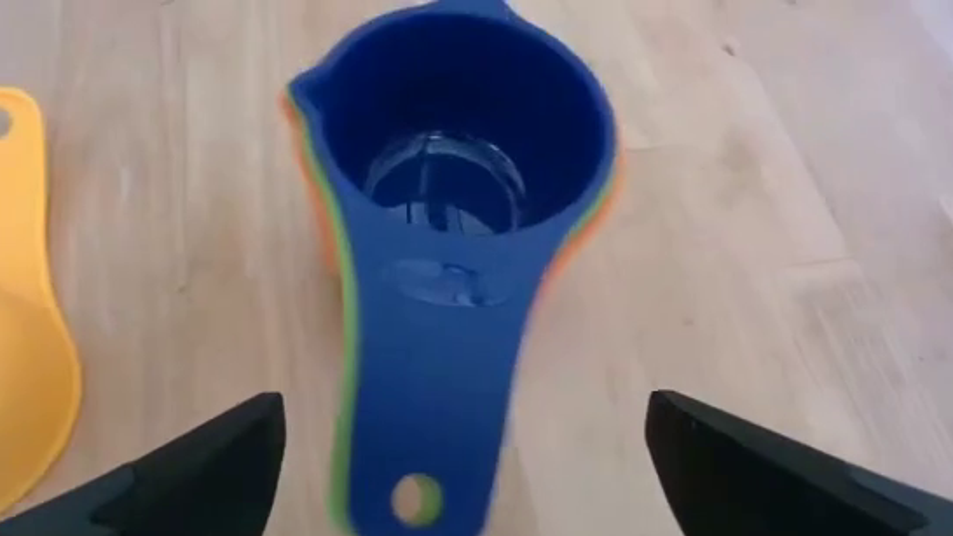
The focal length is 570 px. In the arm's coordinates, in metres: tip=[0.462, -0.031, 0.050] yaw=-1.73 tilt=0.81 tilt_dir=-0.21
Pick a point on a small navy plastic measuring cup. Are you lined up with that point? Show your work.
Small navy plastic measuring cup: pixel (451, 114)
Spot straight below the gripper: (462, 414)
Offset right in the picture ≈ 0.002 m
Offset up in the picture ≈ 0.096 m
Picture right, in the arm's axes = (cos(yaw), sin(yaw)) = (cos(-1.73), sin(-1.73)) = (-0.159, -0.987)
Picture up, in the arm's axes = (-sin(yaw), cos(yaw)) = (0.987, -0.159)
Move = offset right × picture right + offset up × picture up = 0.002 × (-0.159, -0.987) + 0.096 × (0.987, -0.159) = (0.094, -0.017) m
Goal = tip + move = (0.462, -0.031) + (0.094, -0.017) = (0.556, -0.048) m
Distance to move = √(0.094² + (-0.017)²) = 0.096 m
Lined up (within 0.02 m)? 0.096 ≥ 0.02, so no
